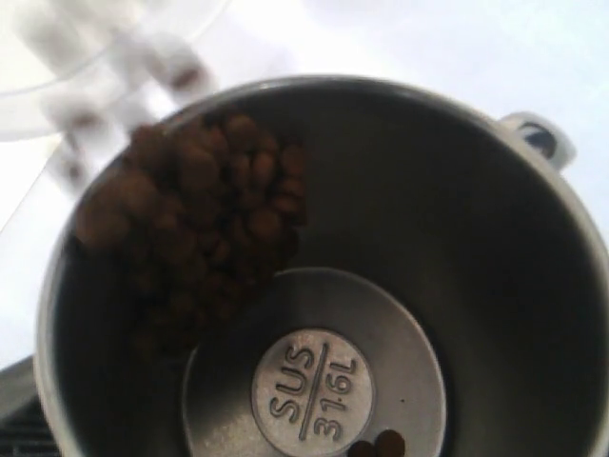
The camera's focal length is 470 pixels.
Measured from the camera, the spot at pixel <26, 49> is 32 centimetres away.
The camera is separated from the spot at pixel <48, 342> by 7 centimetres.
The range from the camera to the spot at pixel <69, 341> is 8 centimetres.
